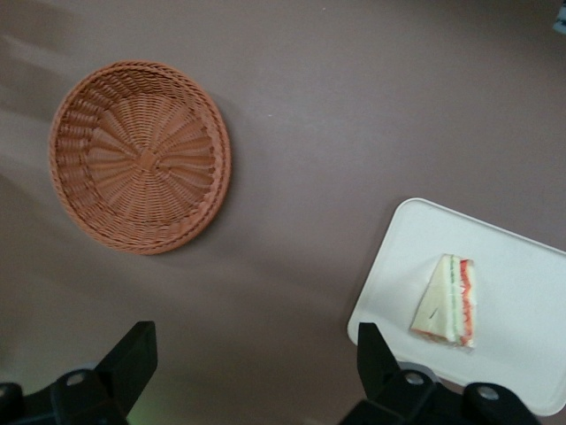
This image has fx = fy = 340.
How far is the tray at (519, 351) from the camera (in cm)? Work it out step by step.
Physical size ≈ 26.6 cm
Edge pixels: (450, 379), (507, 231)
Size in the image = √((507 − 450)² + (379 − 231)²) = 159 px
Depth = focal length × physical size ÷ size in the image = 340 × 26.6 ÷ 159 = 56.9 cm
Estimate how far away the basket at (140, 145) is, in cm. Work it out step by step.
Physical size ≈ 28.9 cm
Edge pixels: (140, 61), (140, 253)
Size in the image = 253 − 61 = 192 px
Depth = focal length × physical size ÷ size in the image = 340 × 28.9 ÷ 192 = 51.2 cm
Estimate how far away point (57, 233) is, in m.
0.608
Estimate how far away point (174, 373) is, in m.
0.618
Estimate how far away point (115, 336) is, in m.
0.620
